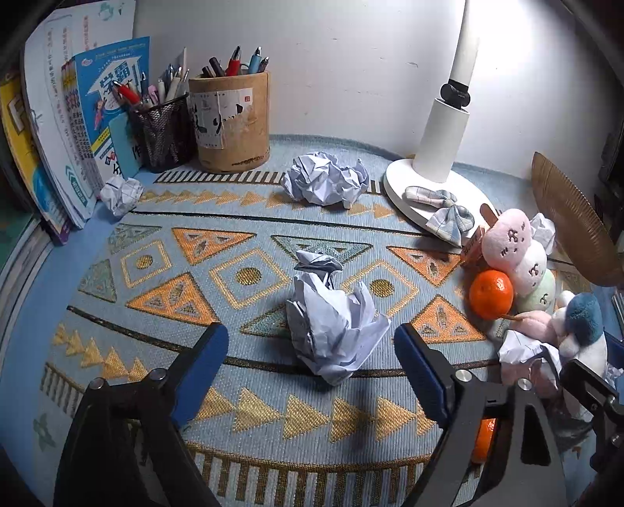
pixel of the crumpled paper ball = 335,328
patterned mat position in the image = 241,413
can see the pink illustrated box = No
